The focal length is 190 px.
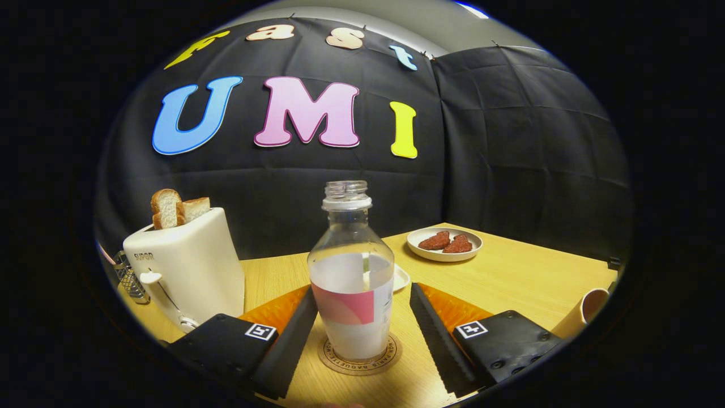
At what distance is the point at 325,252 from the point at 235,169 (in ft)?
1.505

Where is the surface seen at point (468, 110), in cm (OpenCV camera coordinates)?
(59.0, -68.9, 82.7)

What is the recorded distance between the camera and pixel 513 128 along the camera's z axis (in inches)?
25.72

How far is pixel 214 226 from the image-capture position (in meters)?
0.183

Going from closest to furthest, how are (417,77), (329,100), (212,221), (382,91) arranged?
(212,221), (329,100), (382,91), (417,77)

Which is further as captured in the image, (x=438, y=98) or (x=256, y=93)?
(x=438, y=98)

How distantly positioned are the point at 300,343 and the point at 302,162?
0.520 metres

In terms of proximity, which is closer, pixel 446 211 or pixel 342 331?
pixel 342 331

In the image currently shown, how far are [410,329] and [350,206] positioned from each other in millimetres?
204

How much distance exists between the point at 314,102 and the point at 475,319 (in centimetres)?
67.6

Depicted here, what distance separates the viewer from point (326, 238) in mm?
116

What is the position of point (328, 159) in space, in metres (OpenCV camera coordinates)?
(-0.125, -0.187, 0.552)

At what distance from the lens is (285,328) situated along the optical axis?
2.90 inches

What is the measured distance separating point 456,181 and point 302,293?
103.7cm

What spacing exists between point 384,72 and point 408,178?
24.69 inches

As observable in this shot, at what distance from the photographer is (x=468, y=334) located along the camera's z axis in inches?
2.25

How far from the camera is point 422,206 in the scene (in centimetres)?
87.2

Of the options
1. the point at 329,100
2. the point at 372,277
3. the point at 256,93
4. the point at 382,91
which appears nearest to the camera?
the point at 372,277

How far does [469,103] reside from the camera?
2.646ft

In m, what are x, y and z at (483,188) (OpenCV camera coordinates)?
(0.619, -0.142, 0.855)

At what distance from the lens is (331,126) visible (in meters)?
0.539

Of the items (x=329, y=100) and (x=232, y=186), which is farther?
(x=329, y=100)

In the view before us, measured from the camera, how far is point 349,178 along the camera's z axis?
60.6 cm
